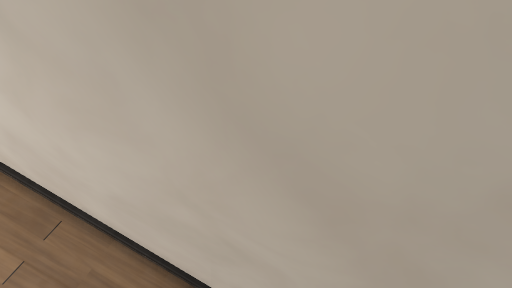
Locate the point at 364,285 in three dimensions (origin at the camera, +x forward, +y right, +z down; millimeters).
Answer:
(583, 210, 274)

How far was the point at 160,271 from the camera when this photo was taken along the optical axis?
4.179 feet

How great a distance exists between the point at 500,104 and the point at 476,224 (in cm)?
16.9

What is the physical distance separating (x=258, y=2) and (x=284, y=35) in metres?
0.036

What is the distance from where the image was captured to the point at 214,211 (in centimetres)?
63.8

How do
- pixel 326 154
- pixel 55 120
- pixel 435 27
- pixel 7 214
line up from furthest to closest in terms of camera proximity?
1. pixel 7 214
2. pixel 55 120
3. pixel 326 154
4. pixel 435 27

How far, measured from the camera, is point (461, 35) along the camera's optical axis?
21.1cm

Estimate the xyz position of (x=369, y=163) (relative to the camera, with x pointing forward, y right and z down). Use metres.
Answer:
(0.340, 0.128, 0.022)

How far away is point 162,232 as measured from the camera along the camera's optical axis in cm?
94.7

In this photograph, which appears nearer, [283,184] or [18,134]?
[283,184]

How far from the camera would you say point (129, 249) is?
1278 mm

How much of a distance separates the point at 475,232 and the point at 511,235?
0.104 ft

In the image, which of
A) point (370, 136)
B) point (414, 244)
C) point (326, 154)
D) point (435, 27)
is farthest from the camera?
point (414, 244)

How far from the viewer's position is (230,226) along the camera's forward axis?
2.169 feet

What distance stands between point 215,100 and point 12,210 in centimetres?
129.7

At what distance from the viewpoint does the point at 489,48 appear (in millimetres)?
209

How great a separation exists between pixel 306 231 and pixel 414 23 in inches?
15.35

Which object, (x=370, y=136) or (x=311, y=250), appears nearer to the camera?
(x=370, y=136)

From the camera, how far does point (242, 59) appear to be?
31.0 centimetres

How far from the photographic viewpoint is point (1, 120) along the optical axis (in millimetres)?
820

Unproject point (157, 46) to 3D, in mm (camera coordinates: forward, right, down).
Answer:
(350, -114, -113)

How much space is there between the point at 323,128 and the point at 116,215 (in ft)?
3.106

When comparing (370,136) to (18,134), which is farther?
(18,134)
